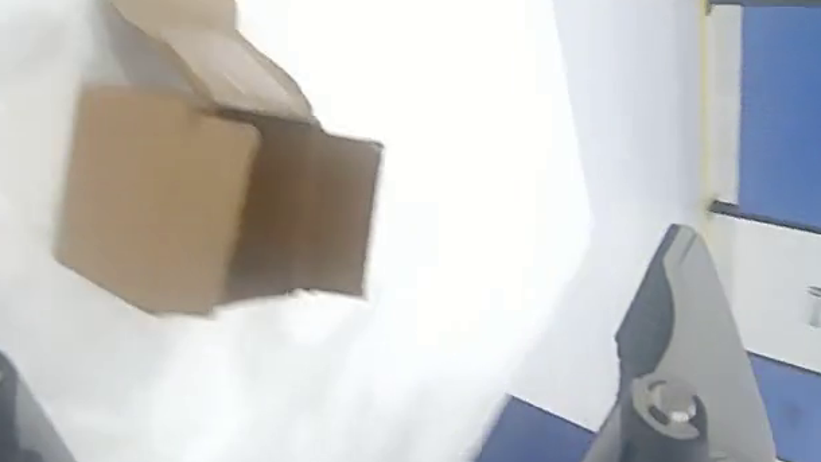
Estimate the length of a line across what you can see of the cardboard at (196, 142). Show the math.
Physical size ≈ 13.5 cm
Endpoints: (76, 124), (378, 170)
Apparent size = √((378 - 76)² + (170 - 124)²) = 305 px
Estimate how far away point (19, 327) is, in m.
0.29
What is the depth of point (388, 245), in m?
0.49
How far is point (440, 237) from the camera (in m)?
0.54
